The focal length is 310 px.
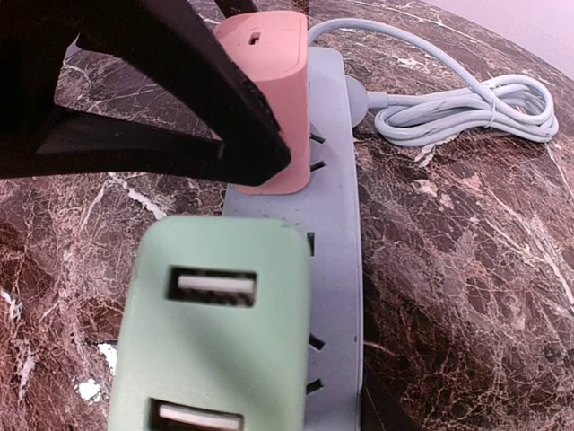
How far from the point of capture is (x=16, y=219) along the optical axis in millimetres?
176

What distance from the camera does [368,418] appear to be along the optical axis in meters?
0.063

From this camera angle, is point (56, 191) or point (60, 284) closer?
point (60, 284)

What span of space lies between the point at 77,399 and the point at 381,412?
0.138 m

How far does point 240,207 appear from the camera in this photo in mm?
99

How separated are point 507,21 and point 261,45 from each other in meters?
0.497

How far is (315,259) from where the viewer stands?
0.089m

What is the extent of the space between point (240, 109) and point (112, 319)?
12.9cm

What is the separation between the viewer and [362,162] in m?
0.181

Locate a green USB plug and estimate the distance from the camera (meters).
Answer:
(216, 332), 0.048 meters

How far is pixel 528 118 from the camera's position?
0.551 feet

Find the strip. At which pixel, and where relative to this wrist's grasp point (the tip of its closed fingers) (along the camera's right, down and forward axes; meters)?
(336,233), offset (0.017, -0.047, -0.002)

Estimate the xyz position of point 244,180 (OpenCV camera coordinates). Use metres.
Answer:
(-0.009, -0.009, 0.079)

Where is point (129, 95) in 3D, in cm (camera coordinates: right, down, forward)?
(-14.0, -11.3, 25.0)

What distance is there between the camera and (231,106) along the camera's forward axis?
58mm

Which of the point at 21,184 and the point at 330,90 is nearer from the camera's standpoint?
the point at 330,90

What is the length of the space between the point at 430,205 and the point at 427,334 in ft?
0.242

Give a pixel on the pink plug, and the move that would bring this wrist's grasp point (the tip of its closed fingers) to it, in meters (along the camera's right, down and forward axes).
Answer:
(270, 91), offset (-0.002, -0.079, -0.031)

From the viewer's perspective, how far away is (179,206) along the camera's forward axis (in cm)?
17.1

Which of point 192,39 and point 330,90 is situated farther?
point 330,90
